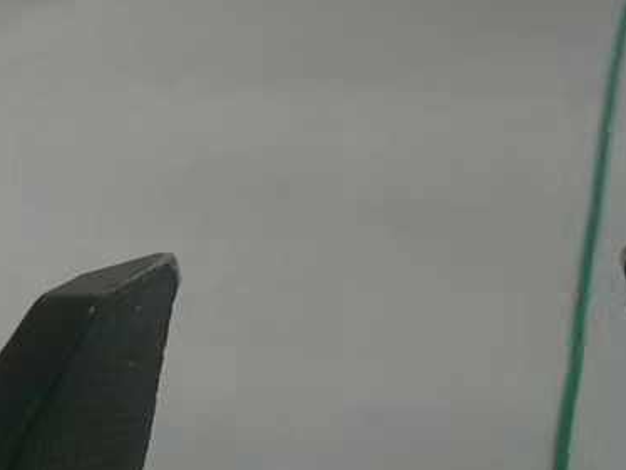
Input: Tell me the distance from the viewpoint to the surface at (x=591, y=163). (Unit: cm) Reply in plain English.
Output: The camera is separated from the surface at (x=591, y=163) by 20.4 centimeters.
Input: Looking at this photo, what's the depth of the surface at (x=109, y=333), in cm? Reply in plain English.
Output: From the viewpoint of this photo, the surface at (x=109, y=333) is 7.6 centimeters away.
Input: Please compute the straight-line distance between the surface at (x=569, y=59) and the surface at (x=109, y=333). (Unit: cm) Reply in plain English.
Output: Measured point to point, the surface at (x=569, y=59) and the surface at (x=109, y=333) are 19.6 centimeters apart.
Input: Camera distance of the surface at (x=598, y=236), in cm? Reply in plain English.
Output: The z-distance from the camera to the surface at (x=598, y=236) is 19.1 centimeters.
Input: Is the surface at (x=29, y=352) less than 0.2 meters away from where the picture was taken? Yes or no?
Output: Yes
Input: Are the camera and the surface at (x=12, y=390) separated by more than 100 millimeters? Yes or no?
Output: No
